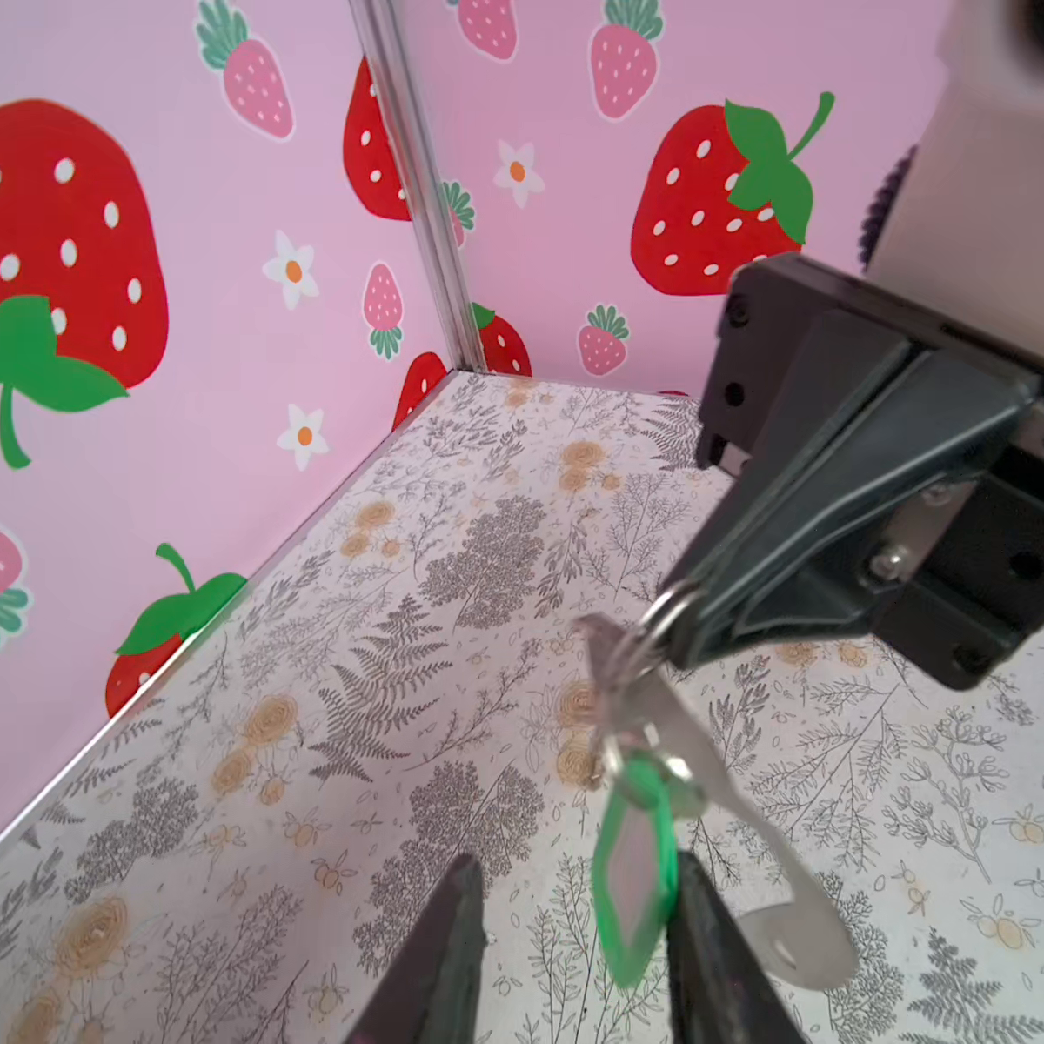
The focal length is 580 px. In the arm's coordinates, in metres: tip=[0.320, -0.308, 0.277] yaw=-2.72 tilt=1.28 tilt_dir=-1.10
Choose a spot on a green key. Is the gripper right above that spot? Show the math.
Green key: at (630, 866)
Where the gripper would land: (583, 914)
Offset right in the picture ≈ 0.009 m
Offset up in the picture ≈ 0.004 m
Picture right, in the arm's axes = (cos(yaw), sin(yaw)) = (cos(-2.72), sin(-2.72)) = (-0.912, -0.409)
Picture up, in the arm's axes = (-sin(yaw), cos(yaw)) = (0.409, -0.912)
Move = offset right × picture right + offset up × picture up = 0.009 × (-0.912, -0.409) + 0.004 × (0.409, -0.912) = (-0.007, -0.007) m
Target = tip + move = (0.320, -0.308) + (-0.007, -0.007) = (0.313, -0.315) m
Length of the move = √((-0.007)² + (-0.007)²) = 0.010 m
Lined up (within 0.02 m)? 0.010 < 0.02, so yes
